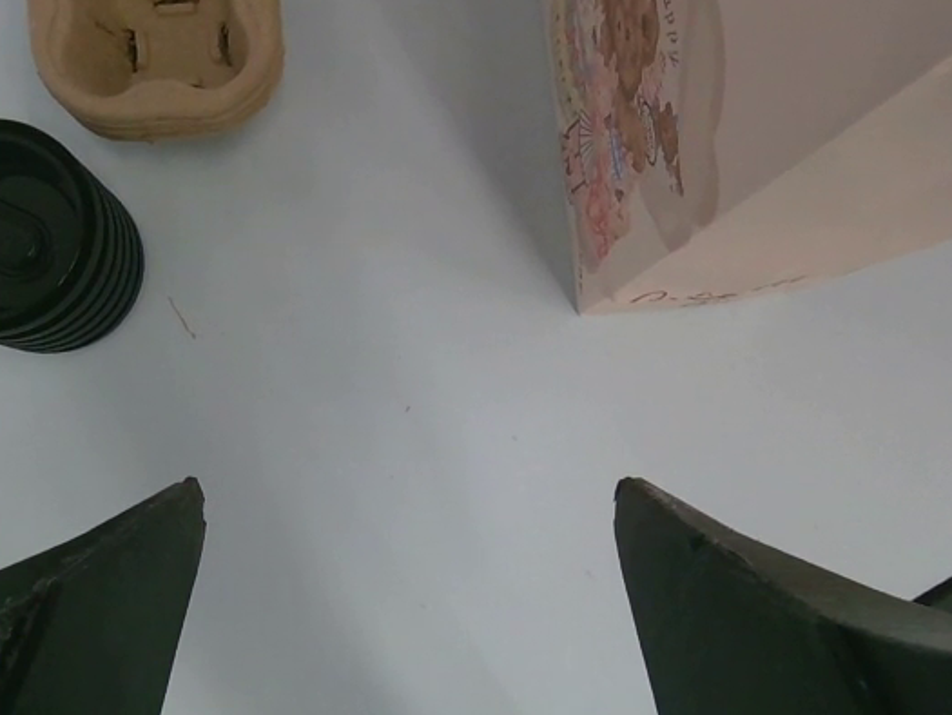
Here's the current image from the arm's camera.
Q1. If you had to point to where the takeout coffee isn't, would you point left or right of centre?
A1. right

Q2. If someone pokes the left side of the takeout coffee from the camera's perspective, does it slide farther or closer with respect to the cardboard carrier?
A2. closer

Q3. Suppose the image is mirrored so that its top and bottom trade places. Is the cardboard carrier then on the right or left side?
A3. left

Q4. If objects were handed over in order from the top of the image to the bottom, which of the cardboard carrier or the takeout coffee would be handed over first?
A4. the cardboard carrier

